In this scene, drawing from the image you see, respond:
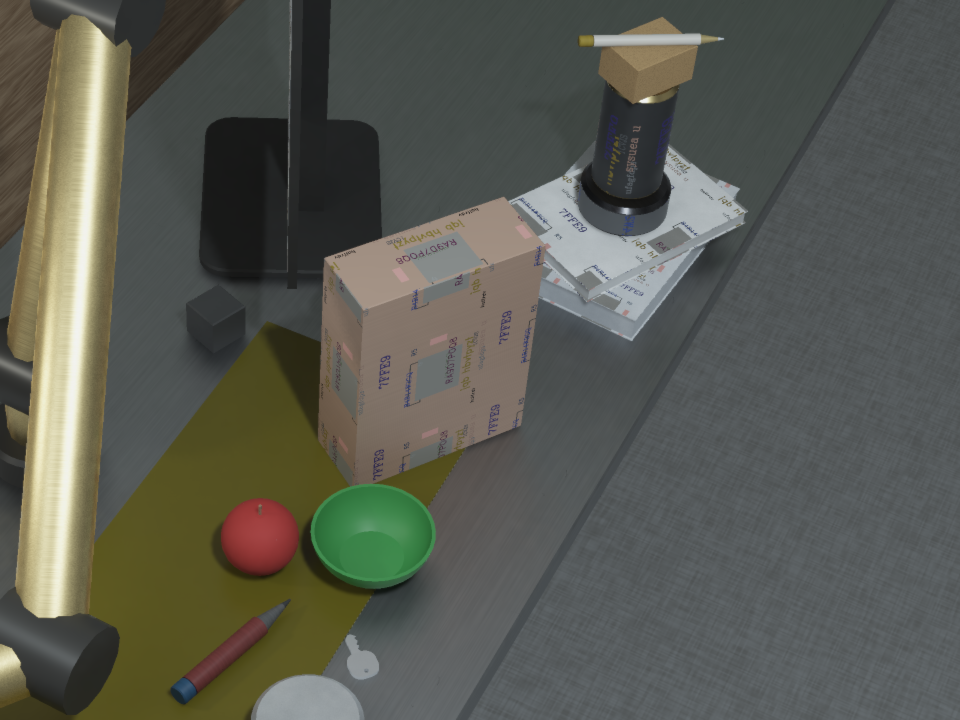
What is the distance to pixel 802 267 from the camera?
3071 millimetres

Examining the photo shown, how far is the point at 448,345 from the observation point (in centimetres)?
170.2

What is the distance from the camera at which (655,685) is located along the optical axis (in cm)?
253.8

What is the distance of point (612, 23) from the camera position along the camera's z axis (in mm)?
2250

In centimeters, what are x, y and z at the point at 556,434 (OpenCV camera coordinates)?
(6.7, 6.5, 183.5)

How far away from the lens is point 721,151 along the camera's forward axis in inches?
83.37

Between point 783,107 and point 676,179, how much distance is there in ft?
0.719

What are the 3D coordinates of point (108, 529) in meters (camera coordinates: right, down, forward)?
(-0.304, 0.139, 1.722)

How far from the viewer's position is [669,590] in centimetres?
264.0

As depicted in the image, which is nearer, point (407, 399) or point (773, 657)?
point (407, 399)

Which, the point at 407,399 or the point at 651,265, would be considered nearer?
the point at 407,399

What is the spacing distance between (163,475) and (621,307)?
44.5 cm

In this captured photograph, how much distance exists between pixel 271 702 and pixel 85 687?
15.7cm

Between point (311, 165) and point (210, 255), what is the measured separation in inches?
4.94

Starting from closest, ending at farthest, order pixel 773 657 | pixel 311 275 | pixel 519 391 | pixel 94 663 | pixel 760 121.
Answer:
pixel 94 663
pixel 519 391
pixel 311 275
pixel 760 121
pixel 773 657

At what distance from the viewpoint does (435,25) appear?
7.295 feet

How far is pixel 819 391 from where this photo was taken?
2900 millimetres

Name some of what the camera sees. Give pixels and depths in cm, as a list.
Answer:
- box [427,340]: 168.3 cm
- can [632,142]: 188.5 cm
